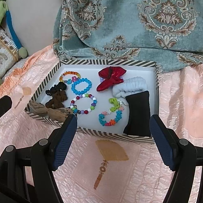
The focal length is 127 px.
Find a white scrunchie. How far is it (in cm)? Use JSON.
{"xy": [130, 87], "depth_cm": 29.3}
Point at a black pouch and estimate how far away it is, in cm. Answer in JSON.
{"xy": [139, 113], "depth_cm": 24.3}
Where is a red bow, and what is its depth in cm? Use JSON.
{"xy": [110, 78], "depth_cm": 31.5}
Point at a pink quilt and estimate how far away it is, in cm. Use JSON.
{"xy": [202, 102], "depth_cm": 25.9}
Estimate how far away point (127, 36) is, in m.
0.423
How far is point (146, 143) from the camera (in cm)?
22.1
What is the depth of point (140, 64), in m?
0.363
